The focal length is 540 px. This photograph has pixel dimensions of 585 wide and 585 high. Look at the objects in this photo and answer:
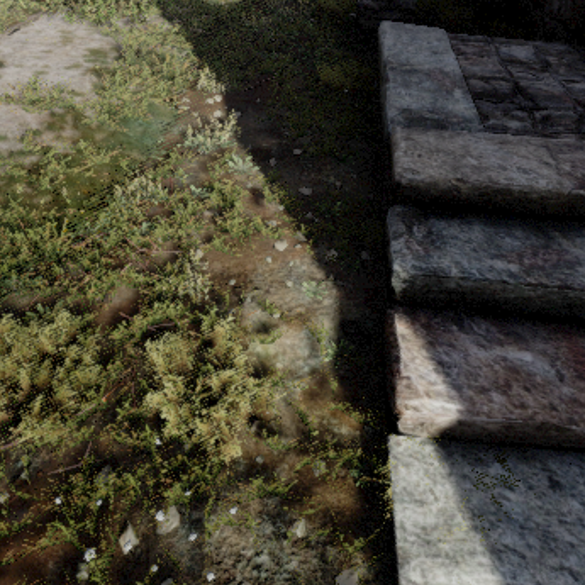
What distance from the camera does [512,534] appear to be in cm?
272

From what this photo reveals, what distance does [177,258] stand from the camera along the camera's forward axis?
13.0 feet

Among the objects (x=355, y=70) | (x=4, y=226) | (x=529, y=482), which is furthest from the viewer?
(x=355, y=70)

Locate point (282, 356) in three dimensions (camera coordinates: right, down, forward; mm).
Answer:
(-69, 375, 3472)

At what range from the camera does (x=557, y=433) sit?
296 centimetres

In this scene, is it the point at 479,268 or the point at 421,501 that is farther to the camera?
the point at 479,268

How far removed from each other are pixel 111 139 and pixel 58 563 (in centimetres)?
334

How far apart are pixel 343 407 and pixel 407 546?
811 millimetres

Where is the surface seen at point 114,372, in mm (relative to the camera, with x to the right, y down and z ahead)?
(-1044, 440, 3227)

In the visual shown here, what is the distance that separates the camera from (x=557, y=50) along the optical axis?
5.69 metres

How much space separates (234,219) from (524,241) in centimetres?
204

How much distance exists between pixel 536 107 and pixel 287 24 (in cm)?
365

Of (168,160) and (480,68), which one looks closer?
(168,160)

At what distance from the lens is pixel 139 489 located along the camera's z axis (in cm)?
289

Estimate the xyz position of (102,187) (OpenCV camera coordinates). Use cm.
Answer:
(-153, -87, 425)

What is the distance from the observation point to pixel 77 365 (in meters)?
3.22

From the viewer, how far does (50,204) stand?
158 inches

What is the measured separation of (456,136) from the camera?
3998 mm

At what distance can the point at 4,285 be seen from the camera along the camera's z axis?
3611 mm

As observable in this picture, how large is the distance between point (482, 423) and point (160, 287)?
2.12 metres

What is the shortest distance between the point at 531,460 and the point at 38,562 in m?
2.47

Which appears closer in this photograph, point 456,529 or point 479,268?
point 456,529

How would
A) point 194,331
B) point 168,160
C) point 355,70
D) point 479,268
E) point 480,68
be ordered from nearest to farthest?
point 479,268 < point 194,331 < point 168,160 < point 480,68 < point 355,70
